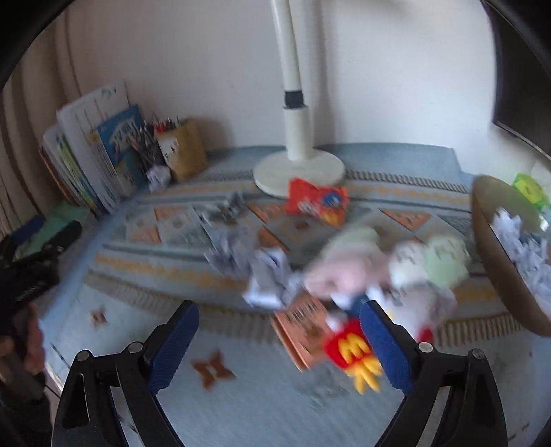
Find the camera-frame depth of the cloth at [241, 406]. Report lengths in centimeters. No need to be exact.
14cm
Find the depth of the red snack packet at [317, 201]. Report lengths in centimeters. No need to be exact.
27cm
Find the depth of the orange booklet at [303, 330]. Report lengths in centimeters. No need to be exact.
17cm
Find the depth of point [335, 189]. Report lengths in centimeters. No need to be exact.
27cm
